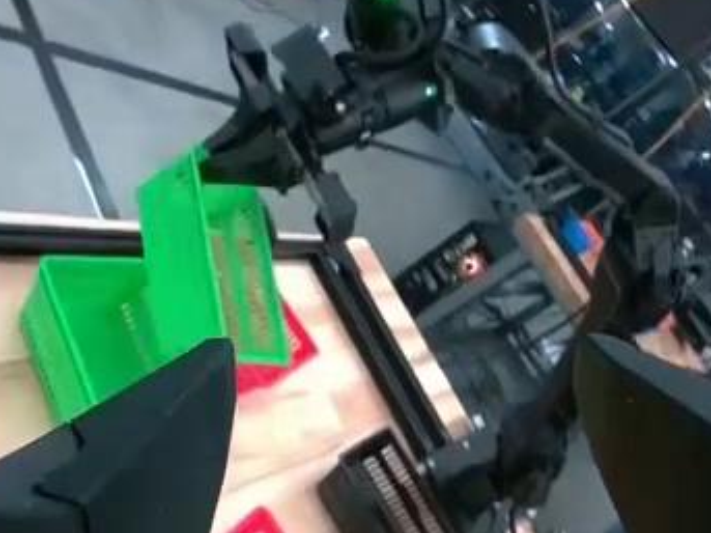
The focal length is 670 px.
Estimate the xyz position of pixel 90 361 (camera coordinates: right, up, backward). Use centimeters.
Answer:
(-22.0, -7.9, -55.3)

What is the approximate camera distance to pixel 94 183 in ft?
6.668

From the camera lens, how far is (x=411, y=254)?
3.484 meters

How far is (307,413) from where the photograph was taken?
0.734 m

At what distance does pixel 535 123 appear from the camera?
513mm

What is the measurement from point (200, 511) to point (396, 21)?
43.1 centimetres

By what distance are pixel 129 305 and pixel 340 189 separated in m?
0.249

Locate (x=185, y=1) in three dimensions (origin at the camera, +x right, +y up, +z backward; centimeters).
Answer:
(-84.9, 132.3, -329.6)

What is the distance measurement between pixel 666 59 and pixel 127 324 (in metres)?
4.600

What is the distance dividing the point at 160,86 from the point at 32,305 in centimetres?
234.0

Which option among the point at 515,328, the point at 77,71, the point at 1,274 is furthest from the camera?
the point at 515,328

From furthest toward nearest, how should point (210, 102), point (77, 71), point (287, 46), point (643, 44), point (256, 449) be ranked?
1. point (643, 44)
2. point (210, 102)
3. point (77, 71)
4. point (256, 449)
5. point (287, 46)

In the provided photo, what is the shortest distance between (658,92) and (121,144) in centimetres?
362.1

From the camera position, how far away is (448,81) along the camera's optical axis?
497 mm

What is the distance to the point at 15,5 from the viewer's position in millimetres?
2264

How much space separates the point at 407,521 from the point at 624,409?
2.257 ft

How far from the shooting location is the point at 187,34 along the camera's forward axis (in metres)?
3.104

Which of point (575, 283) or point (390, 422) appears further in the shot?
point (575, 283)

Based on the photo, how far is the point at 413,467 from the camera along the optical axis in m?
0.752

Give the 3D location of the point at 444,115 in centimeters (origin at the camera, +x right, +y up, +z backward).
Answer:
(7.1, 12.0, -53.2)

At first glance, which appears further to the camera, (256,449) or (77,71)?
(77,71)

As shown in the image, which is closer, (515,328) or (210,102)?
(210,102)

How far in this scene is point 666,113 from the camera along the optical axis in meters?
4.416
